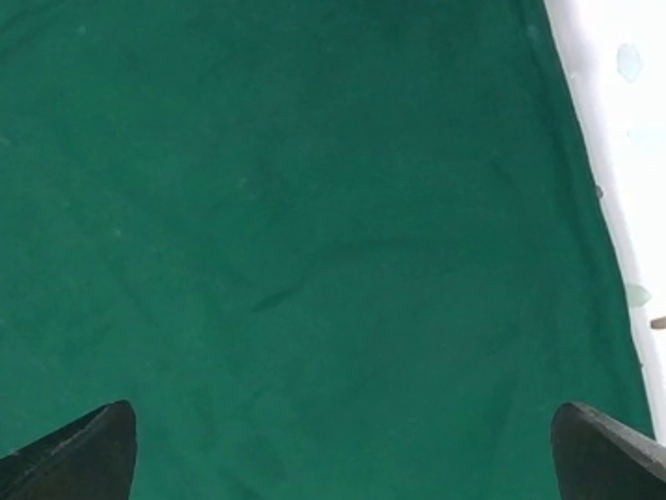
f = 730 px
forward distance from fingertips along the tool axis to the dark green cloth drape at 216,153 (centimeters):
12.2
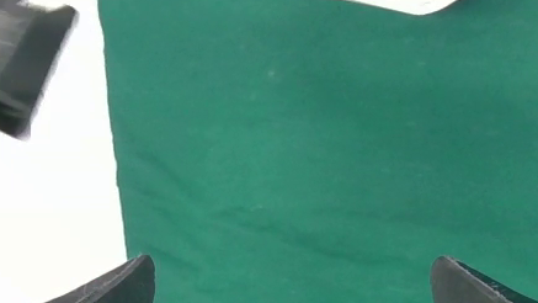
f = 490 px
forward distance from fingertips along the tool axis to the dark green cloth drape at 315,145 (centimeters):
19.8
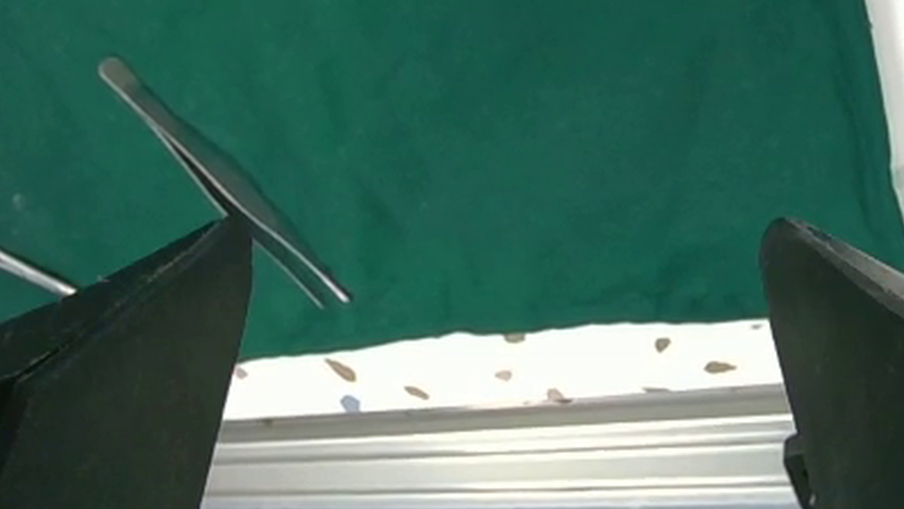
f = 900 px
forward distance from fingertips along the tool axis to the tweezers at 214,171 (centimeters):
14.3
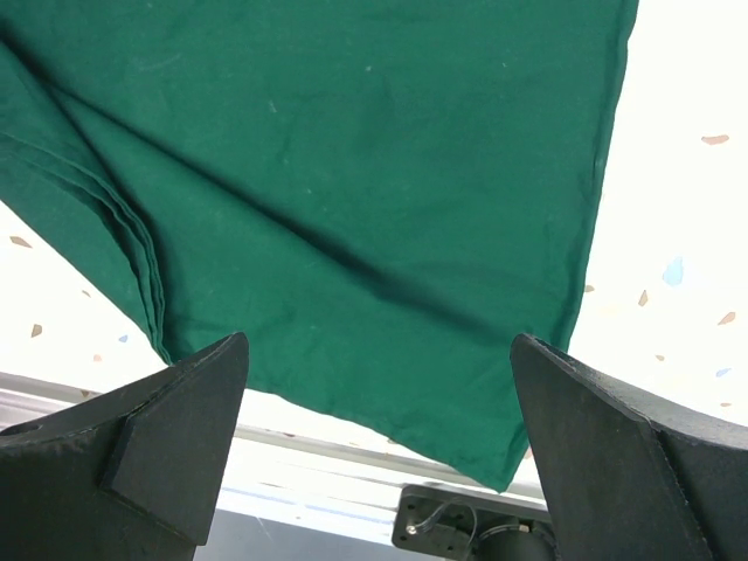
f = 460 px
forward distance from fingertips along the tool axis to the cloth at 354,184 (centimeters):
14.0
